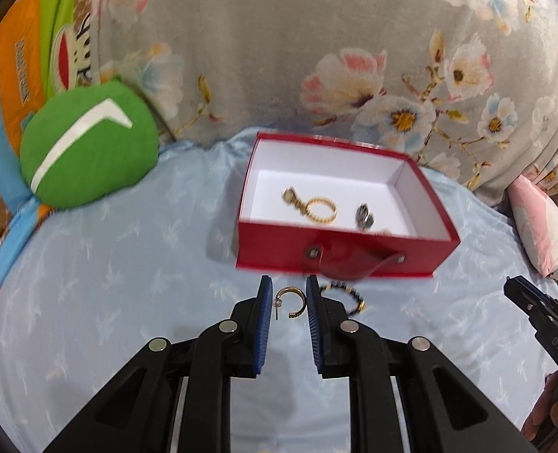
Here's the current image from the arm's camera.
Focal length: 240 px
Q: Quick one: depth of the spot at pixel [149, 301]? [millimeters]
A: roughly 256 millimeters
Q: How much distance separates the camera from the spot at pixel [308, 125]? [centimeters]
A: roughly 52.3 centimeters
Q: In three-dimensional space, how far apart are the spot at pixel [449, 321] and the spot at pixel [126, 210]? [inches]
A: roughly 22.9 inches
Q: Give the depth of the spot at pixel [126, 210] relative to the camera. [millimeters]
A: roughly 368 millimeters
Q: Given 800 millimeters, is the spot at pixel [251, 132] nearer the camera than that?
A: yes
